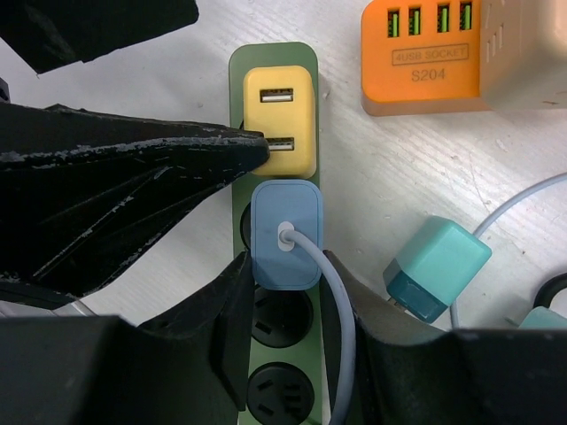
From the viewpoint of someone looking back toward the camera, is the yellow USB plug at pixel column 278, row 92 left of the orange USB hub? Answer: No
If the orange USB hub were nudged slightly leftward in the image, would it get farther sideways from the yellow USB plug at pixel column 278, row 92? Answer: No
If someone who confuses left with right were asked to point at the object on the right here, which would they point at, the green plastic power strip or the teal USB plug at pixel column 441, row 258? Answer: The green plastic power strip
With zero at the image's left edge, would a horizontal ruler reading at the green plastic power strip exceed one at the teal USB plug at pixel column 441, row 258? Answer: No
